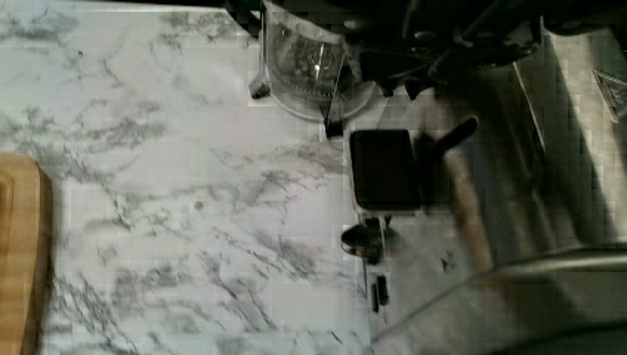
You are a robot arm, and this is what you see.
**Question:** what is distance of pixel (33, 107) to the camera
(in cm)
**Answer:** 34.0 centimeters.

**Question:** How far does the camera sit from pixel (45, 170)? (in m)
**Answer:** 0.317 meters.

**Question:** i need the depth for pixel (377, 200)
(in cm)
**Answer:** 18.2 centimeters.

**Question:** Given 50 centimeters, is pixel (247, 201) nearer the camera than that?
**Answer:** Yep.

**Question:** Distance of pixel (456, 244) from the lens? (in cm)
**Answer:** 16.4 centimeters.

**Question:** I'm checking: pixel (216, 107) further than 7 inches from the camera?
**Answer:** Yep.

